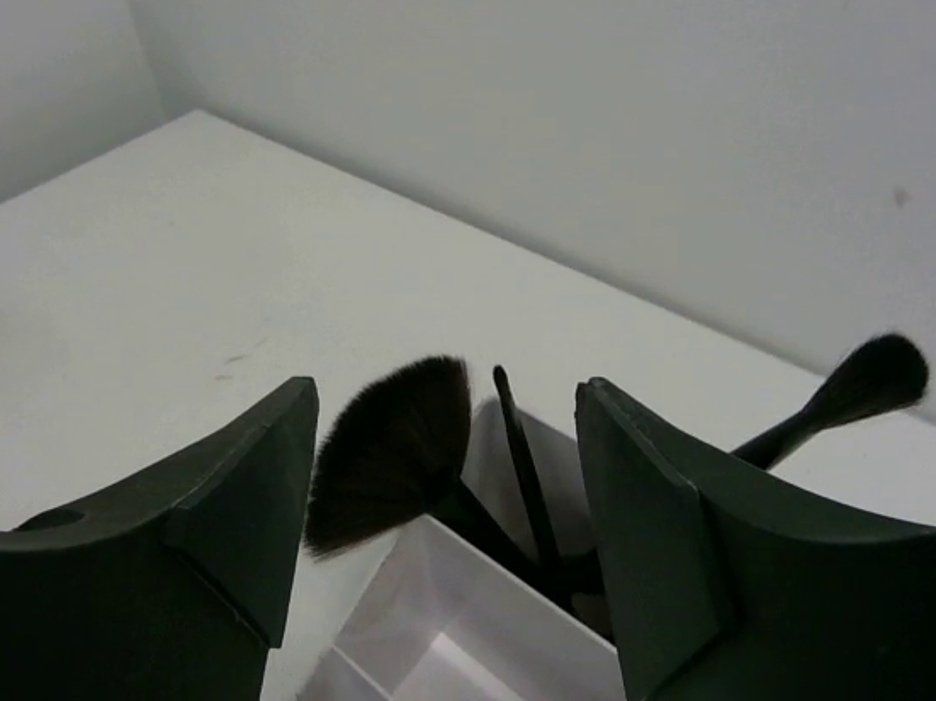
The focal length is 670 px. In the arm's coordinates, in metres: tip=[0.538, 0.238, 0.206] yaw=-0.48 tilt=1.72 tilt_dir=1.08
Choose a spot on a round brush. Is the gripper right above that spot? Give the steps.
Round brush: at (863, 379)
Spot straight below the gripper: below the picture
Gap right in the picture ≈ 0.106 m
Gap up in the picture ≈ 0.016 m
Picture right, in the arm's axes = (cos(yaw), sin(yaw)) = (cos(-0.48), sin(-0.48)) = (0.887, -0.462)
Picture up, in the arm's axes = (-sin(yaw), cos(yaw)) = (0.462, 0.887)
Move = gap right · picture right + gap up · picture up = 0.106 · (0.887, -0.462) + 0.016 · (0.462, 0.887) = (0.101, -0.035) m
Goal = tip + move = (0.538, 0.238) + (0.101, -0.035) = (0.639, 0.203) m
Length of the move = √(0.101² + (-0.035)²) = 0.107 m
Lined up (within 0.02 m)? 0.107 ≥ 0.02, so no
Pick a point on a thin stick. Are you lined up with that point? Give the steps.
Thin stick: at (518, 464)
Spot straight below the gripper: below the picture
Gap right in the picture ≈ 0.020 m
Gap up in the picture ≈ 0.046 m
Picture right, in the arm's axes = (cos(yaw), sin(yaw)) = (cos(-0.48), sin(-0.48)) = (0.887, -0.462)
Picture up, in the arm's axes = (-sin(yaw), cos(yaw)) = (0.462, 0.887)
Move = gap right · picture right + gap up · picture up = 0.020 · (0.887, -0.462) + 0.046 · (0.462, 0.887) = (0.039, 0.032) m
Goal = tip + move = (0.538, 0.238) + (0.039, 0.032) = (0.577, 0.270) m
Length of the move = √(0.039² + 0.032²) = 0.050 m
Lined up (within 0.02 m)? 0.050 ≥ 0.02, so no
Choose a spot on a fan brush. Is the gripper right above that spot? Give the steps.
Fan brush: at (396, 455)
Spot straight below the gripper: below the picture
Gap right in the picture ≈ -0.022 m
Gap up in the picture ≈ 0.040 m
Picture right, in the arm's axes = (cos(yaw), sin(yaw)) = (cos(-0.48), sin(-0.48)) = (0.887, -0.462)
Picture up, in the arm's axes = (-sin(yaw), cos(yaw)) = (0.462, 0.887)
Move = gap right · picture right + gap up · picture up = -0.022 · (0.887, -0.462) + 0.040 · (0.462, 0.887) = (-0.001, 0.046) m
Goal = tip + move = (0.538, 0.238) + (-0.001, 0.046) = (0.537, 0.284) m
Length of the move = √((-0.001)² + 0.046²) = 0.046 m
Lined up (within 0.02 m)? 0.046 ≥ 0.02, so no
